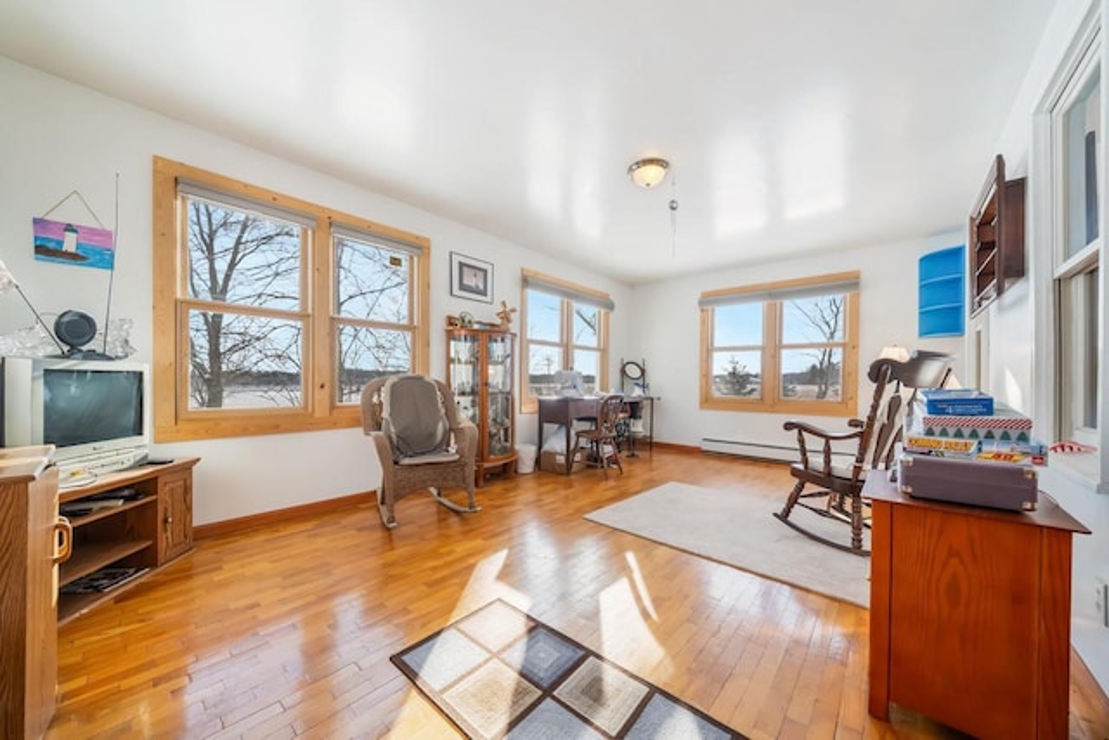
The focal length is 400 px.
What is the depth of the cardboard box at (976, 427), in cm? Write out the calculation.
Endpoints: (909, 419), (1032, 423)
True size: about 35.7 cm
Apparent size = sqrt((1032 - 909)^2 + (423 - 419)^2) = 123 px
Distance = focal length * true size / apparent size = 400 * 35.7 / 123 = 116.1 cm
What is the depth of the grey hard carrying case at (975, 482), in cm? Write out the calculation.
Endpoints: (895, 474), (1038, 490)
True size: about 39.7 cm
Apparent size = sqrt((1038 - 895)^2 + (490 - 474)^2) = 144 px
Distance = focal length * true size / apparent size = 400 * 39.7 / 144 = 110.3 cm
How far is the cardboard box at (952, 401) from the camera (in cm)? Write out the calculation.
Endpoints: (920, 401), (994, 401)
True size: about 22.0 cm
Apparent size = 994 - 920 = 74 px
Distance = focal length * true size / apparent size = 400 * 22.0 / 74 = 118.9 cm
